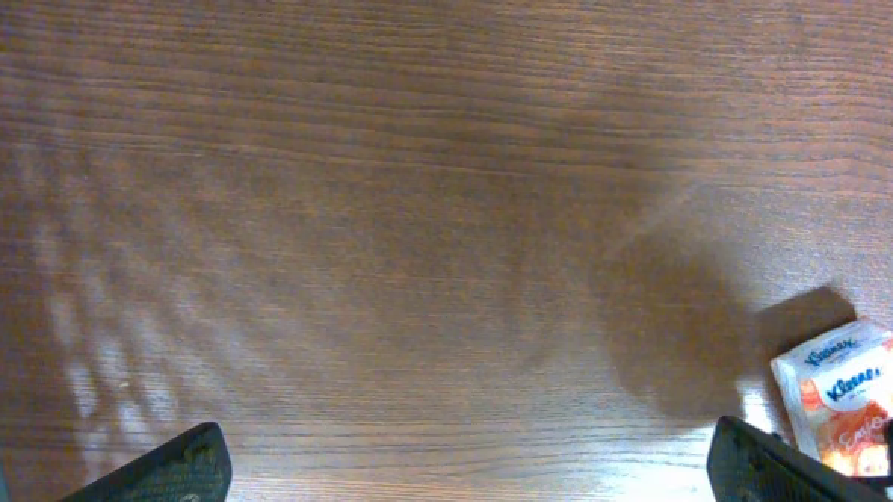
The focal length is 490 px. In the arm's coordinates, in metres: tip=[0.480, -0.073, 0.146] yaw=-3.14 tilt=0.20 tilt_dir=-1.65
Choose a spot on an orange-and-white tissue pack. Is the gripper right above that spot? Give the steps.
Orange-and-white tissue pack: pixel (839, 375)
Spot straight below the gripper: (465, 262)
Error right in the image ≈ 0.178 m
Error up in the image ≈ -0.046 m
Image right, in the arm's axes = (cos(yaw), sin(yaw)) = (cos(-3.14), sin(-3.14)) = (-1.000, -0.002)
Image up, in the arm's axes = (-sin(yaw), cos(yaw)) = (0.002, -1.000)
Move = error right × image right + error up × image up = 0.178 × (-1.000, -0.002) + (-0.046) × (0.002, -1.000) = (-0.178, 0.046) m
Goal = tip + move = (0.480, -0.073) + (-0.178, 0.046) = (0.302, -0.027) m
Length of the move = √((-0.178)² + 0.046²) = 0.184 m
Lined up (within 0.02 m)? 0.184 ≥ 0.02, so no
